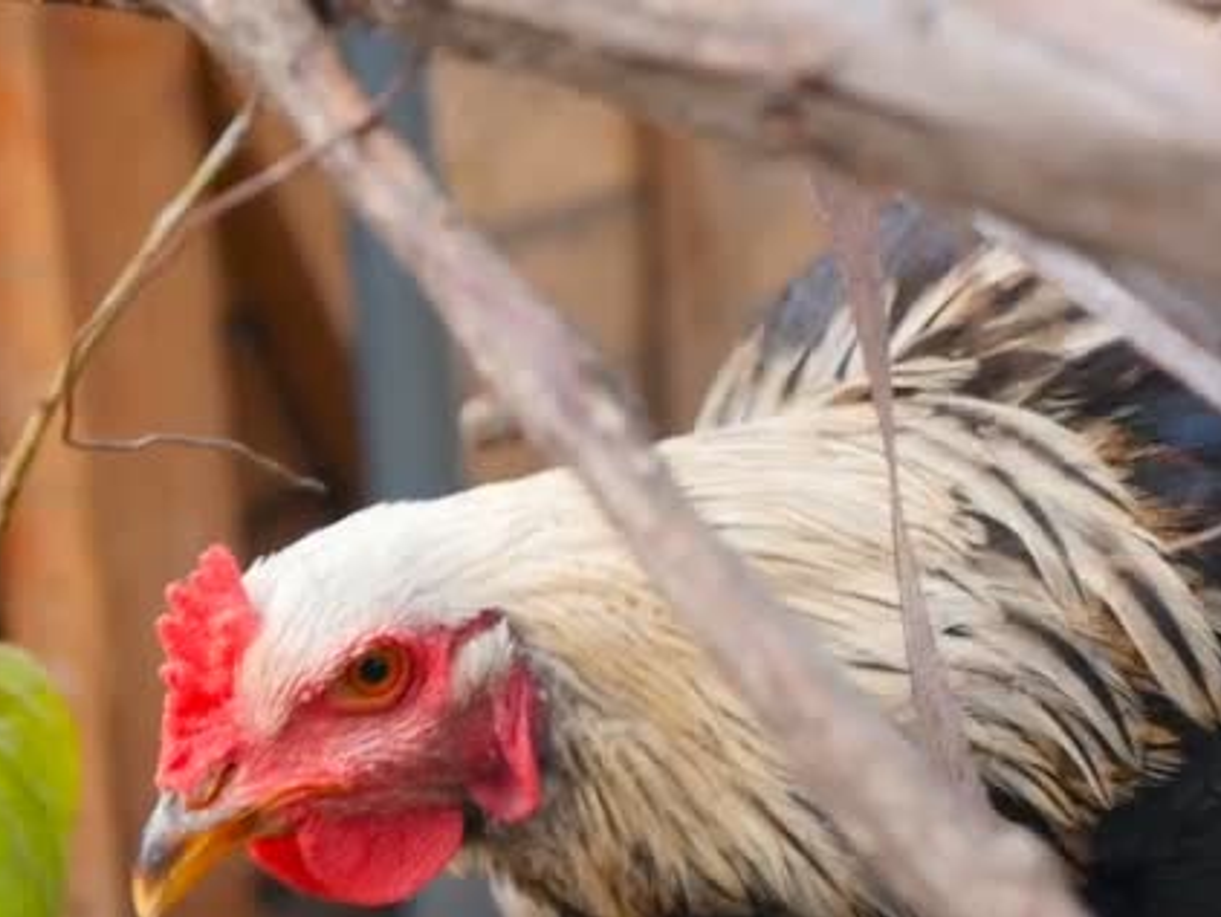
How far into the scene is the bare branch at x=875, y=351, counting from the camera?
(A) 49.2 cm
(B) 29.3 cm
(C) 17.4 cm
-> (A)
